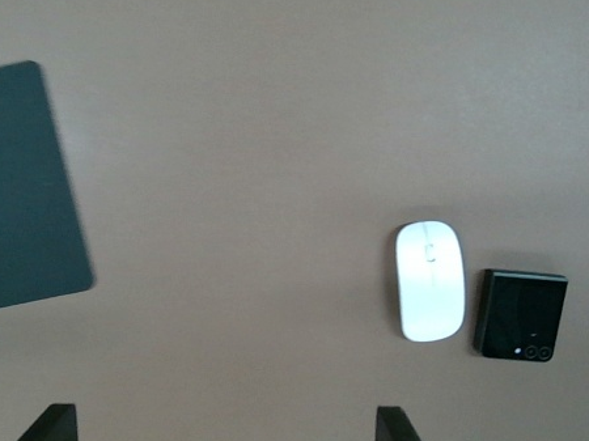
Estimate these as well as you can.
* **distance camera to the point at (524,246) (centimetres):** 49
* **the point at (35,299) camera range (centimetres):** 45
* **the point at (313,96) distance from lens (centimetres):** 46
